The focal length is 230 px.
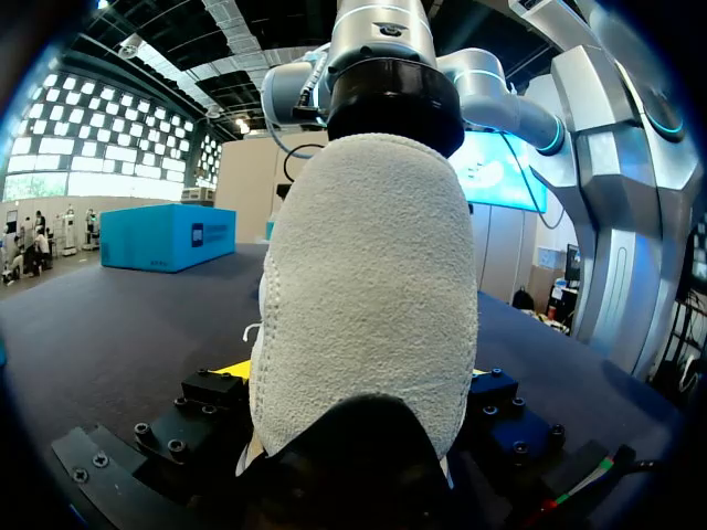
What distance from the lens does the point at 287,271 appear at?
0.058m

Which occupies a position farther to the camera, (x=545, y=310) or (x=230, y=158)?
(x=230, y=158)

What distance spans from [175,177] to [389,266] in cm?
651.3

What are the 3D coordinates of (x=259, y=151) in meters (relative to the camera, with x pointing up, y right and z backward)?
(1.334, -1.046, -2.244)

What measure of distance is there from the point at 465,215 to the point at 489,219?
2.631 m

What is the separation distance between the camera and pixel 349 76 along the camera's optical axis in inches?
3.11

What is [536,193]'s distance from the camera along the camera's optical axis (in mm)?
1285

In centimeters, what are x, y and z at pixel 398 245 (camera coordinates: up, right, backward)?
(0.6, 1.1, -5.6)

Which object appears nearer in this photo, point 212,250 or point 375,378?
point 375,378

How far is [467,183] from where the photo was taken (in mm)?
1663

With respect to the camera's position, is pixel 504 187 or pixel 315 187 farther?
pixel 504 187

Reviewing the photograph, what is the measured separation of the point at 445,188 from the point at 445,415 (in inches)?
2.48

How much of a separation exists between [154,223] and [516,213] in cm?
293.8

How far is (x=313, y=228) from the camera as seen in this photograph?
0.191ft

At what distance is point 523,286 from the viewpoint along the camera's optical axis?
2233 mm

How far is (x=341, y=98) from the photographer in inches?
3.18

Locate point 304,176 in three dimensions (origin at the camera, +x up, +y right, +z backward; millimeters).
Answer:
(27, -14, -63)

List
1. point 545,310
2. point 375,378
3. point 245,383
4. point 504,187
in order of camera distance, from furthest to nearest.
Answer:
point 545,310, point 504,187, point 245,383, point 375,378

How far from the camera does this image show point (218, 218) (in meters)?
0.563

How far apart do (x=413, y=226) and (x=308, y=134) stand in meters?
2.566

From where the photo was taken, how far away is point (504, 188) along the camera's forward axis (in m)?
1.456

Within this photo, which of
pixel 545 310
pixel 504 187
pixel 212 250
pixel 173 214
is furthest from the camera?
pixel 545 310

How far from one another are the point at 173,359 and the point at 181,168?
655.2cm
